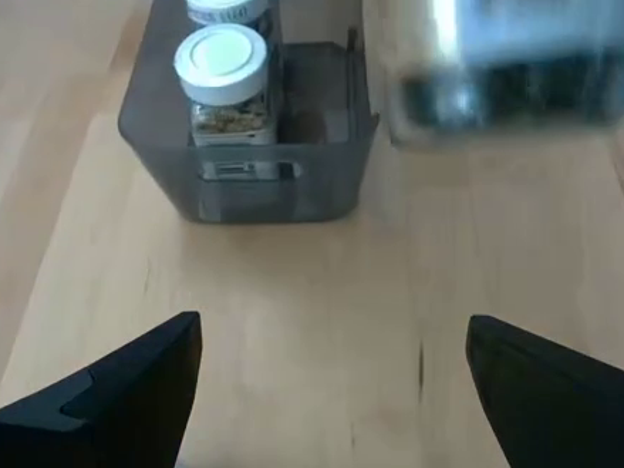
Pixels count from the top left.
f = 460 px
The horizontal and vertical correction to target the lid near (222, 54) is 39 mm left and 71 mm up.
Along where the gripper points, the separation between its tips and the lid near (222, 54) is 140 mm.
